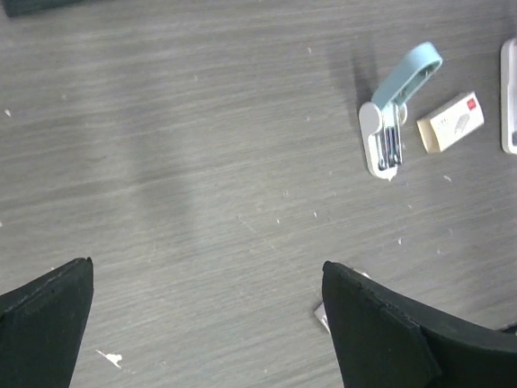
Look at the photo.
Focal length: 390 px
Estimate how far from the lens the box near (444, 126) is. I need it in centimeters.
33.1

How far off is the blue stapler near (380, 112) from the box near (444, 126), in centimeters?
7.4

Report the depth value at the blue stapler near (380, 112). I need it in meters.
0.302

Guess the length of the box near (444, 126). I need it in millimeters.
57

